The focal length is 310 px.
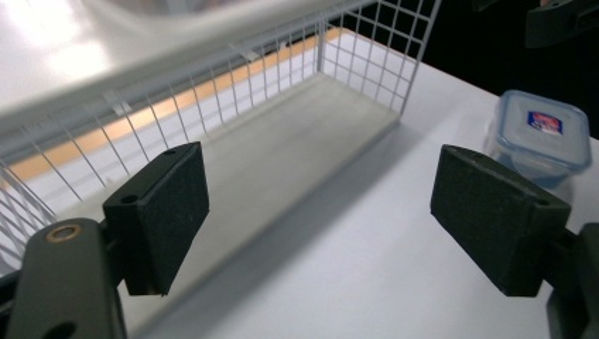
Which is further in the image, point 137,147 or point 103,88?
point 137,147

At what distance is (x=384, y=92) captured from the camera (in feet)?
1.549

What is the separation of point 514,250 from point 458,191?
2.4 centimetres

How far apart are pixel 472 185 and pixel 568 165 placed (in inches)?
12.76

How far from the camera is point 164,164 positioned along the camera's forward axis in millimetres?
87

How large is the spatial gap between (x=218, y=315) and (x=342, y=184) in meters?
0.186

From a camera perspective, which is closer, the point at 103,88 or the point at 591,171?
the point at 103,88

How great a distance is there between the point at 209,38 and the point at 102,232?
0.116 meters

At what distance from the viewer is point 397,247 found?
0.303 m

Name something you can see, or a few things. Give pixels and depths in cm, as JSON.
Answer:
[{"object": "small container", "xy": [540, 133], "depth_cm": 34.3}]

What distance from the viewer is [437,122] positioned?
43.4cm

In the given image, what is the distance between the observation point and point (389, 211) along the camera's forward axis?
331 millimetres

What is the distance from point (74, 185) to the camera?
0.338 metres

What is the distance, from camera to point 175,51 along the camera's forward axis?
0.473 feet

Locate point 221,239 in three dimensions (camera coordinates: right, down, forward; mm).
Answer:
(-74, 65, 287)

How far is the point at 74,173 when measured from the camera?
35.1cm

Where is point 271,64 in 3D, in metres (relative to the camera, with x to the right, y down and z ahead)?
(-0.048, -0.183, 0.531)

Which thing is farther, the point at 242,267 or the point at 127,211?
the point at 242,267
